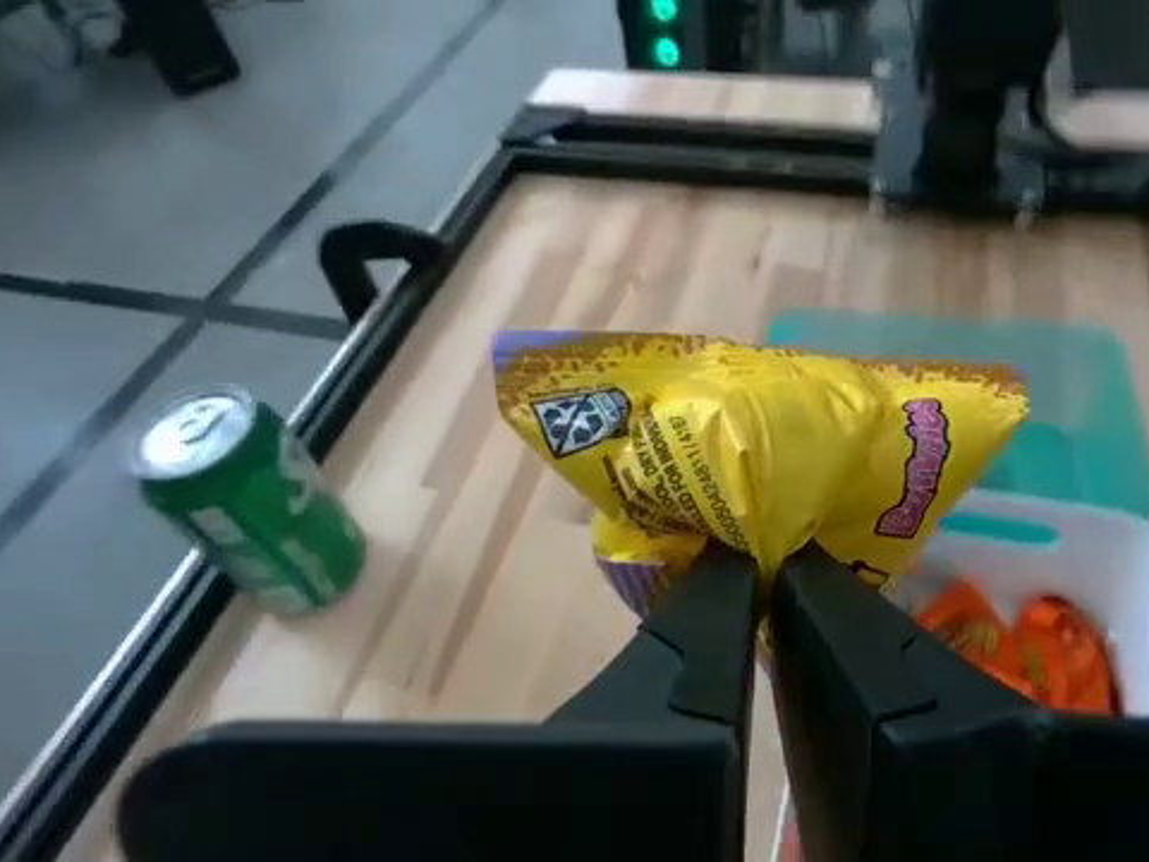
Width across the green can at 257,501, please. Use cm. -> 6.3 cm
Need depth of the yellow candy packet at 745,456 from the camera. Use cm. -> 9.6 cm
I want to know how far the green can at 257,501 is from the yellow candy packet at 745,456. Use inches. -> 12.6 in
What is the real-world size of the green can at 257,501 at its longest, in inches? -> 5.0 in
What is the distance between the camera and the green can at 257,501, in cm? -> 34.5 cm
